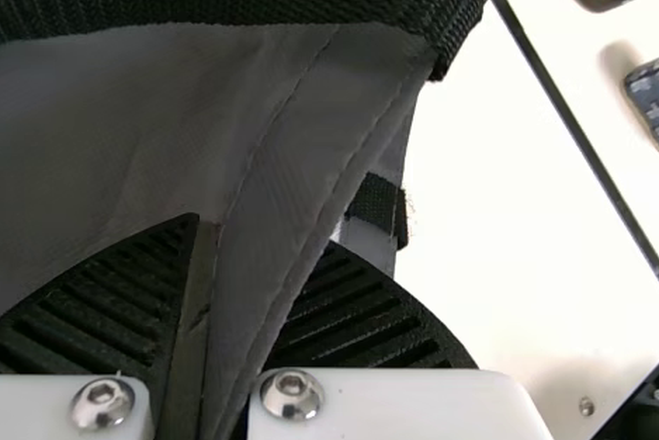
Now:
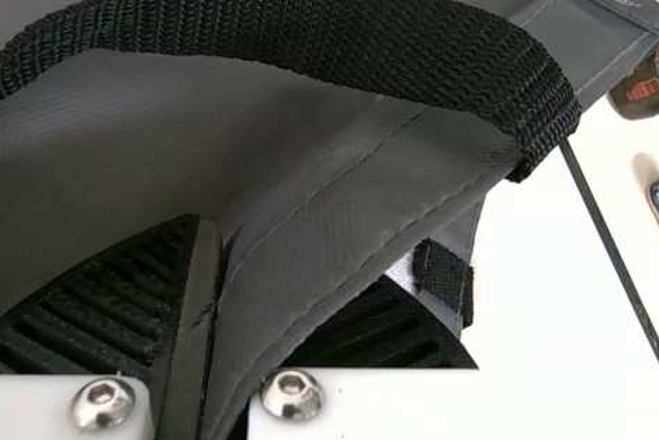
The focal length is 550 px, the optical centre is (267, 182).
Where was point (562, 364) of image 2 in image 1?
[540, 270]
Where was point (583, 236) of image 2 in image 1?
[553, 138]
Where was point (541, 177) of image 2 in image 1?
[502, 81]
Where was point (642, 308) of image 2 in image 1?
[624, 205]
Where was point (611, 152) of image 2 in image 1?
[578, 48]
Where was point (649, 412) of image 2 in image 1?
[639, 309]
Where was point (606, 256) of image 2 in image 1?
[580, 155]
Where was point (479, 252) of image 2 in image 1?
[439, 164]
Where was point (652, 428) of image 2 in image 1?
[643, 324]
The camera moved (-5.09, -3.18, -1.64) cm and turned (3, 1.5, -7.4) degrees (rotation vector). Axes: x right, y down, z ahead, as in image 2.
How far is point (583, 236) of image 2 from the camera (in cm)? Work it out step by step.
Match in image 1: (553, 138)
Lens distortion: small
With the camera's turn undone = (553, 138) rotated by (-3, -1.5, 7.4) degrees = (536, 203)
Shift in x = 536 - 583 = -47 px
Pixels from centre = 536 - 267 = 269 px
Depth = (focal length · move right - pixels from centre · move ahead) / shift = (550 · (-5.09) - 269 · (-1.64)) / (-47) = (-2799.5 - (-441.16)) / (-47) = -2358.34 / (-47) = 50.2 cm
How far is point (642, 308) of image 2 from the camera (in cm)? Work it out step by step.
Match in image 1: (624, 205)
Lens distortion: small
With the camera's turn undone = (624, 205) rotated by (-3, -1.5, 7.4) degrees = (598, 278)
Shift in x = 598 - 642 = -44 px
Pixels from centre = 598 - 267 = 331 px
Depth = (focal length · move right - pixels from centre · move ahead) / shift = (550 · (-5.09) - 331 · (-1.64)) / (-44) = (-2799.5 - (-542.84)) / (-44) = -2256.66 / (-44) = 51.3 cm
